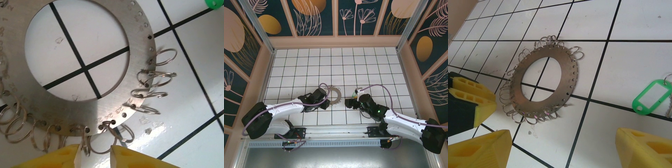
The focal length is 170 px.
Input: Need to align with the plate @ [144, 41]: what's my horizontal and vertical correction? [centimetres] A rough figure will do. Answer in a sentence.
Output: Shift 4 cm to the right and 5 cm up.
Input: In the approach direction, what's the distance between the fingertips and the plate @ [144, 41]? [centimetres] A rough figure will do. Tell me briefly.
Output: 9 cm in the pointing direction.
